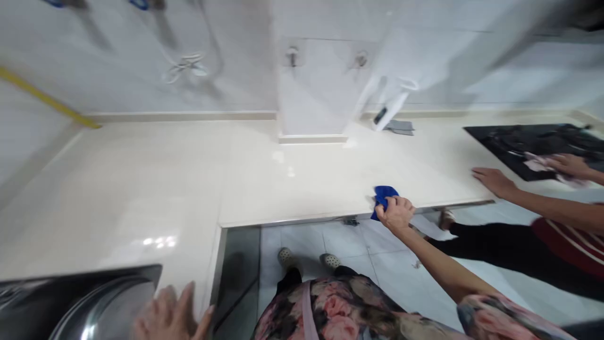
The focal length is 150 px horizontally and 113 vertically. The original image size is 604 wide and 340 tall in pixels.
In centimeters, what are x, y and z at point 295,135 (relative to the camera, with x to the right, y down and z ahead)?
(-4.4, -18.4, 62.4)

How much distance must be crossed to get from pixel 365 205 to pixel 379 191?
0.088m

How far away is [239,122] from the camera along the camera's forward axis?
63.3 cm

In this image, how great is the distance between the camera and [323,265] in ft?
3.415

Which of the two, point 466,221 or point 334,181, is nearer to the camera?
point 334,181

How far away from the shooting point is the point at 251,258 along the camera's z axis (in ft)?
3.369

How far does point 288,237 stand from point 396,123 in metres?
1.203

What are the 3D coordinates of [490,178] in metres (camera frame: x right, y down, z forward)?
(0.748, 0.044, 0.627)

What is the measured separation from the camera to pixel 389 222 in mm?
459

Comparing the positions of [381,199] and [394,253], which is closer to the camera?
[381,199]

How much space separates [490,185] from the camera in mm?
616

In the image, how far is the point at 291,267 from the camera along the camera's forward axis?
38.96 inches

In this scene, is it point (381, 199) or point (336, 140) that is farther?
point (336, 140)

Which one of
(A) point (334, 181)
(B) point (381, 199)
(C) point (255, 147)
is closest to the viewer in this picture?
(B) point (381, 199)

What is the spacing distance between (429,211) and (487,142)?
0.947 meters

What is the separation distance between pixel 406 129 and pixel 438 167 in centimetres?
27.9

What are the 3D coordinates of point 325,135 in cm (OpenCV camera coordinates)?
(7.5, -18.7, 62.7)

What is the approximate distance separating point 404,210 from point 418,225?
1.219 m

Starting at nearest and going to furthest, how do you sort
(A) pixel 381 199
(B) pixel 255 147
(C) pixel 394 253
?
(A) pixel 381 199 < (B) pixel 255 147 < (C) pixel 394 253

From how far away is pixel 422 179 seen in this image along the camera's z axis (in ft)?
2.202

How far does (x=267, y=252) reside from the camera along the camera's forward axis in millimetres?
1083

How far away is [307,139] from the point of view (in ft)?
2.097

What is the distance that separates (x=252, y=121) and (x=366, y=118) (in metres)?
0.543
